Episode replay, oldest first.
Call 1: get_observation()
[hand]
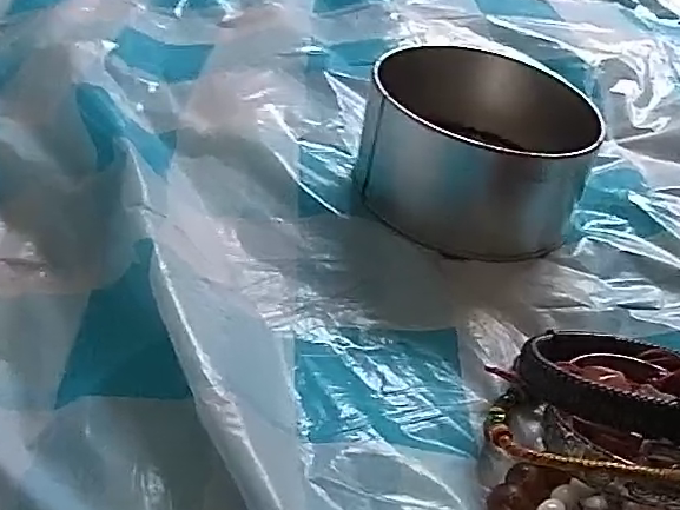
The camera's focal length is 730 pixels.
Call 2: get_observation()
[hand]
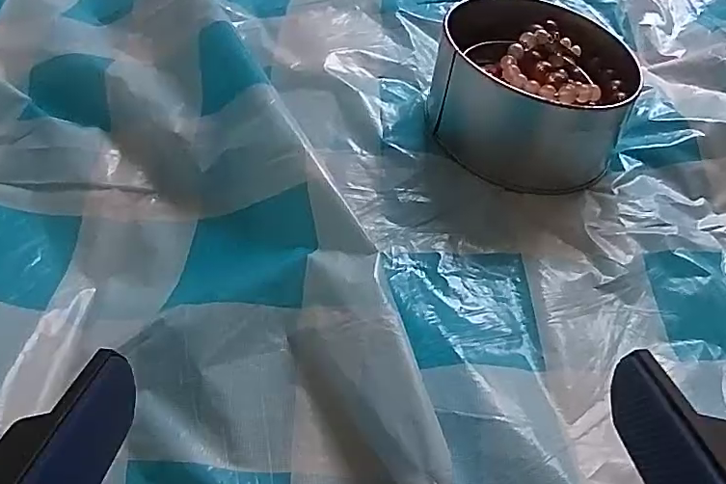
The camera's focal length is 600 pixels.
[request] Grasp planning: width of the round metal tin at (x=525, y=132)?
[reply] 8.8 cm
